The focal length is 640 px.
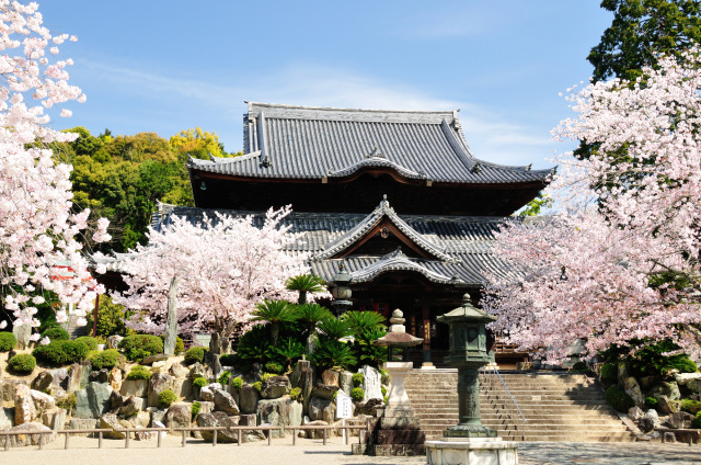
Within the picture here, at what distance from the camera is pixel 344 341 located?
62.9 feet

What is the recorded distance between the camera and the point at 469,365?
11.1 metres

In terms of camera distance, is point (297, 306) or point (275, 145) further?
point (275, 145)

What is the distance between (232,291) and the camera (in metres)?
22.4

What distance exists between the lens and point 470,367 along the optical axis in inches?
440

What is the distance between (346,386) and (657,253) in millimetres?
9151

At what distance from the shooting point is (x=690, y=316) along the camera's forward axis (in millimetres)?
11141

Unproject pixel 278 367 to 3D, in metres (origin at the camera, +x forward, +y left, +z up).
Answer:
(18.05, 2.03, -3.84)

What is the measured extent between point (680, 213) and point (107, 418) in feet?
47.0

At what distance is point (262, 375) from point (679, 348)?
11.9 meters

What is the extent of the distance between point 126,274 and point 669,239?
19.7 meters

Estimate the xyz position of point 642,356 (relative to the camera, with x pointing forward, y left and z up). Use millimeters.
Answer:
(18375, -8430, -3590)

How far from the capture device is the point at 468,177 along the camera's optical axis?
1270 inches

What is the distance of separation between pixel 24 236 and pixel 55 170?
0.94 meters

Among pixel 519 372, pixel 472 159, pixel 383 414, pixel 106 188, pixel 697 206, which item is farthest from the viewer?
pixel 106 188

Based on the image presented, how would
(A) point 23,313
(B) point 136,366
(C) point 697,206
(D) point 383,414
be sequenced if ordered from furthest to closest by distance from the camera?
(B) point 136,366 → (D) point 383,414 → (C) point 697,206 → (A) point 23,313

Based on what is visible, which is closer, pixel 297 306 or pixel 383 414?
pixel 383 414

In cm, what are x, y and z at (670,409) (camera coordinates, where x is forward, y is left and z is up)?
(1791, -902, -498)

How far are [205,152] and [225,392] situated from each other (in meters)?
59.8

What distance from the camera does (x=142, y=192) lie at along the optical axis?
57.9 metres

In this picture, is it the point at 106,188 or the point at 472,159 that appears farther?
the point at 106,188

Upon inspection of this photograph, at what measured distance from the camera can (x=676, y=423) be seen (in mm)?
17422

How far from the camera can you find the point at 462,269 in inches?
1067
